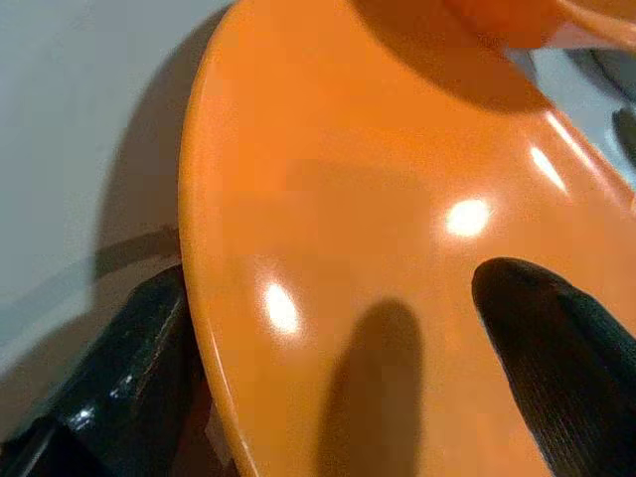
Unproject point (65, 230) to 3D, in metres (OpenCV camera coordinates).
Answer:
(-0.058, -0.002, 0.091)

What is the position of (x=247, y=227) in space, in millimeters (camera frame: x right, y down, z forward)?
(-16, -2, 87)

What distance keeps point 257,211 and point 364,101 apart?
0.062m

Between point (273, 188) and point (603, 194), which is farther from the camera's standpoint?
point (603, 194)

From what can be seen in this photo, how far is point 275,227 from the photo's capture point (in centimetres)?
9.4

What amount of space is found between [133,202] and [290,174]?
0.131ft

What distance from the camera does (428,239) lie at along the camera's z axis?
0.411 ft

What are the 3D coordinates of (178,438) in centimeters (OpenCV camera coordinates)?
(-2.7, 3.8, 7.5)

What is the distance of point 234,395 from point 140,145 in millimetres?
71

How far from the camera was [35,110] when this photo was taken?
0.316 feet

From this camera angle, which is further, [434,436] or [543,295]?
[434,436]

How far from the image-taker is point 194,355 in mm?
77

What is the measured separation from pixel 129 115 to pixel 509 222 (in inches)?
5.19

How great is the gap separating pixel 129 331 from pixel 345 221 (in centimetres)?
6.2

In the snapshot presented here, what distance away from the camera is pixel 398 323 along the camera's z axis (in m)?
0.108

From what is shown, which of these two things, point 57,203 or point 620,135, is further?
point 620,135

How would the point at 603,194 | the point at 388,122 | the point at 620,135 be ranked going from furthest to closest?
the point at 620,135 > the point at 603,194 > the point at 388,122

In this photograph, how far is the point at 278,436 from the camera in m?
0.075

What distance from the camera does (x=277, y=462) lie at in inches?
2.89

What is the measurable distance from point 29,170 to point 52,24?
44 millimetres

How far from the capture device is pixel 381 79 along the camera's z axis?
0.460 ft

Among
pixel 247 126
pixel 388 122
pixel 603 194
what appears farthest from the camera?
pixel 603 194

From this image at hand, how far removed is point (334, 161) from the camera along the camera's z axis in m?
0.114
